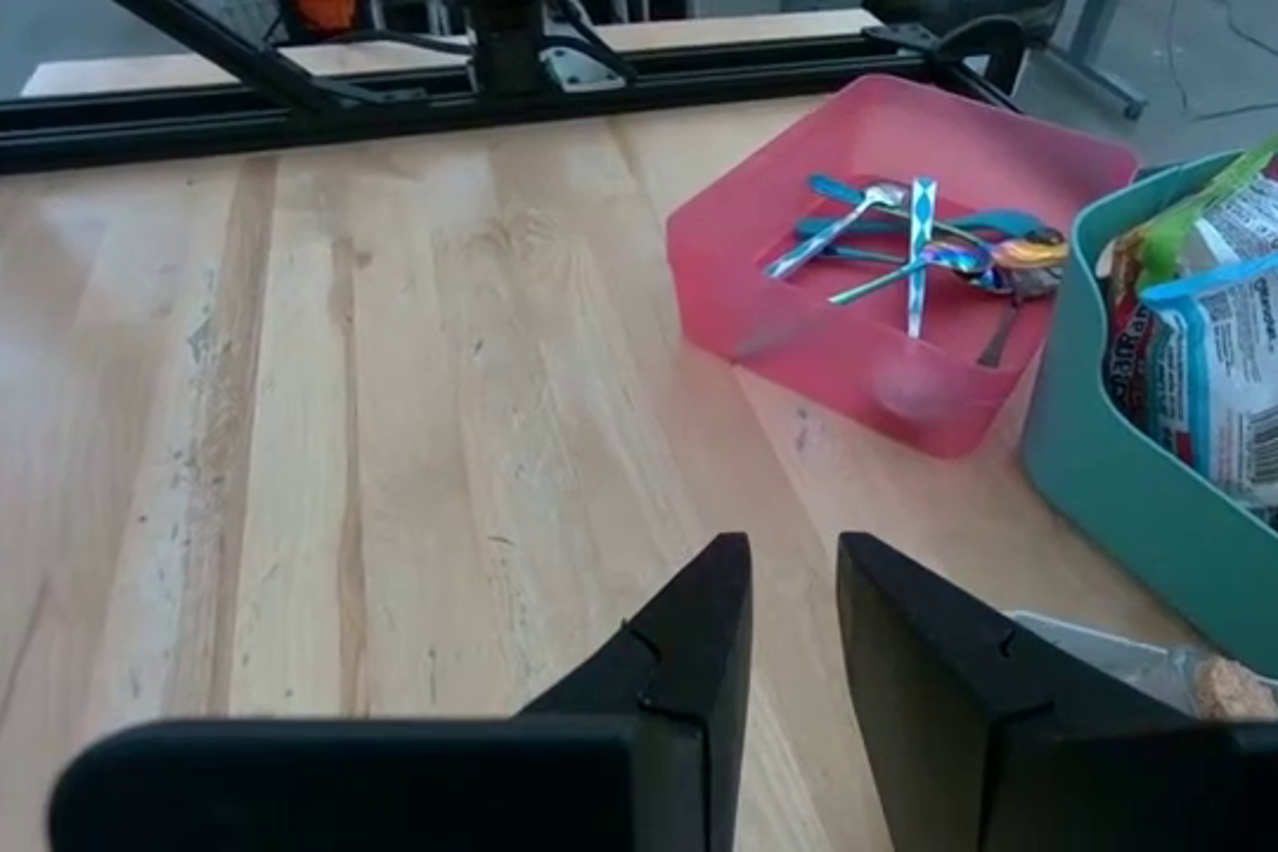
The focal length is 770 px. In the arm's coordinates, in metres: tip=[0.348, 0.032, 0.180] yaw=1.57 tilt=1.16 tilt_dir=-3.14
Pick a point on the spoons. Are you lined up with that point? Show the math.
Spoons: at (917, 237)
Spot straight below the gripper: below the picture
Gap right in the picture: about 0.109 m
Gap up in the picture: about 0.351 m
Picture right, in the arm's axes = (cos(yaw), sin(yaw)) = (cos(1.57), sin(1.57)) = (0.001, 1.000)
Picture up, in the arm's axes = (-sin(yaw), cos(yaw)) = (-1.000, 0.001)
Move = gap right * picture right + gap up * picture up = 0.109 * (0.001, 1.000) + 0.351 * (-1.000, 0.001) = (-0.351, 0.109) m
Target = tip + move = (0.348, 0.032) + (-0.351, 0.109) = (-0.003, 0.141) m
Length of the move = sqrt((-0.351)^2 + 0.109^2) = 0.368 m
Lined up (within 0.02 m)? 0.368 >= 0.02, so no
